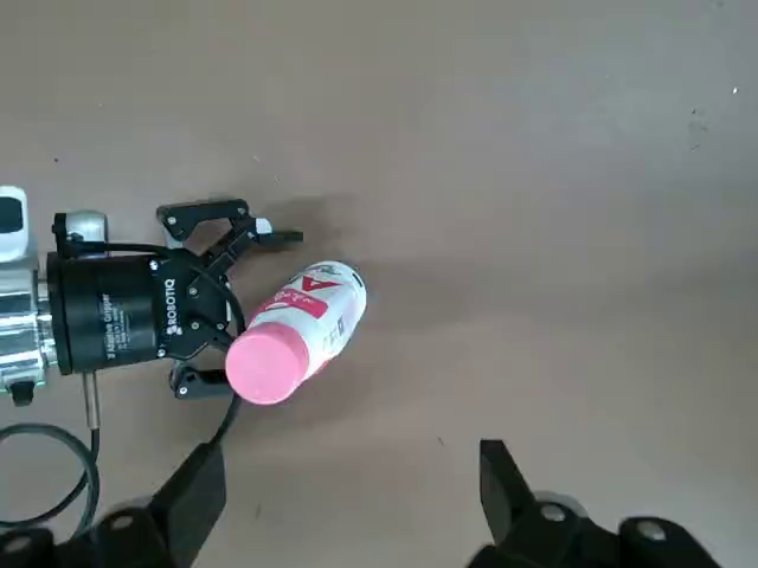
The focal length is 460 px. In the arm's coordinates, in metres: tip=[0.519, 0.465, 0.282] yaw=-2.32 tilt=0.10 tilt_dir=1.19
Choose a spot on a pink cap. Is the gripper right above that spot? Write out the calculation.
Pink cap: at (267, 360)
Spot straight below the gripper: (400, 300)
Offset right in the picture ≈ -0.052 m
Offset up in the picture ≈ 0.009 m (measured in the arm's xy plane; from this camera angle, the point appears below the landing spot)
Picture right, in the arm's axes = (cos(yaw), sin(yaw)) = (cos(-2.32), sin(-2.32)) = (-0.681, -0.732)
Picture up, in the arm's axes = (-sin(yaw), cos(yaw)) = (0.732, -0.681)
Move = offset right × picture right + offset up × picture up = -0.052 × (-0.681, -0.732) + 0.009 × (0.732, -0.681) = (0.042, 0.032) m
Target = tip + move = (0.519, 0.465) + (0.042, 0.032) = (0.561, 0.497) m
Length of the move = √(0.042² + 0.032²) = 0.053 m
Lined up (within 0.02 m)? 0.053 ≥ 0.02, so no
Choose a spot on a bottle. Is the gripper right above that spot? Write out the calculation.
Bottle: at (303, 326)
Spot straight below the gripper: (400, 300)
Offset right in the picture ≈ -0.041 m
Offset up in the picture ≈ 0.019 m (measured in the arm's xy plane; from this camera angle, the point appears below the landing spot)
Picture right, in the arm's axes = (cos(yaw), sin(yaw)) = (cos(-2.32), sin(-2.32)) = (-0.681, -0.732)
Picture up, in the arm's axes = (-sin(yaw), cos(yaw)) = (0.732, -0.681)
Move = offset right × picture right + offset up × picture up = -0.041 × (-0.681, -0.732) + 0.019 × (0.732, -0.681) = (0.042, 0.017) m
Target = tip + move = (0.519, 0.465) + (0.042, 0.017) = (0.561, 0.482) m
Length of the move = √(0.042² + 0.017²) = 0.045 m
Lined up (within 0.02 m)? 0.045 ≥ 0.02, so no
